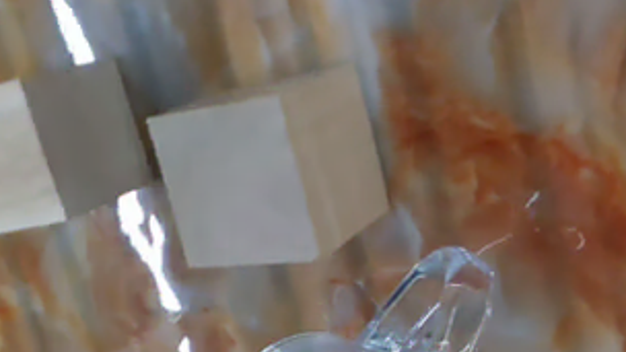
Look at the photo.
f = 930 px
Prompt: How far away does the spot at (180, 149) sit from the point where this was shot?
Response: Roughly 0.338 m.

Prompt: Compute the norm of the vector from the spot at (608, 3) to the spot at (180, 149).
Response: Close to 0.154 m.

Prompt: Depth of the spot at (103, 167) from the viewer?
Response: 0.398 m from the camera.

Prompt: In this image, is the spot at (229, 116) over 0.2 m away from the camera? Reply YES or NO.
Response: YES

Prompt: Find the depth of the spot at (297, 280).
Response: Estimated at 0.403 m.

